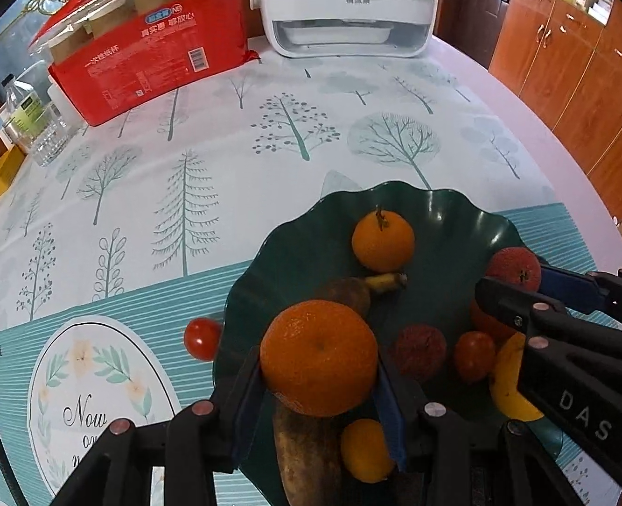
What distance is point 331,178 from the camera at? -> 237 mm.
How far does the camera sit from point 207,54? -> 324 mm.
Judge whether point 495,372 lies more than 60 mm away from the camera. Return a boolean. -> True
